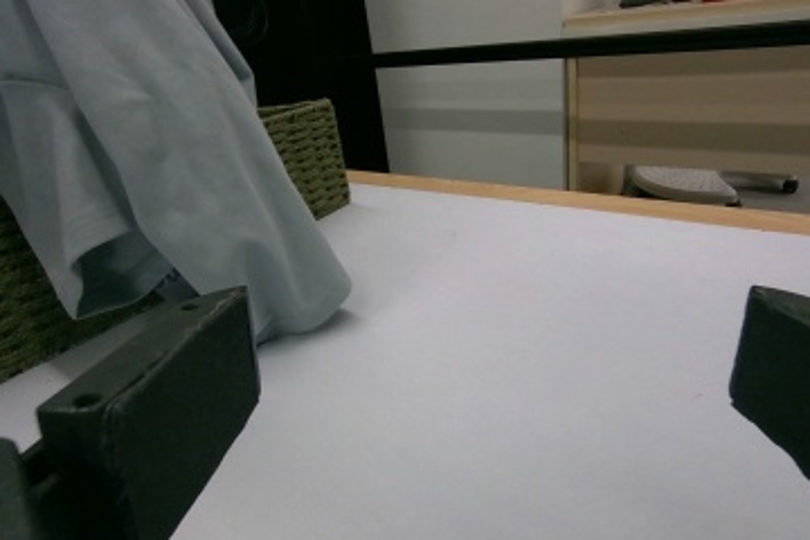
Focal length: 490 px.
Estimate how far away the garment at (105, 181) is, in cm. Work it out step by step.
Real span ≈ 16.1 cm
Endpoints: (20, 222), (254, 111)
Apparent span = √((254 − 20)² + (222 − 111)²) = 259 px
Depth = focal length × real span / apparent span = 490 × 16.1 / 259 = 30.5 cm
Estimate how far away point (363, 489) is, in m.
0.226
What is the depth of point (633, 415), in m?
0.247
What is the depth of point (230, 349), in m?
0.084
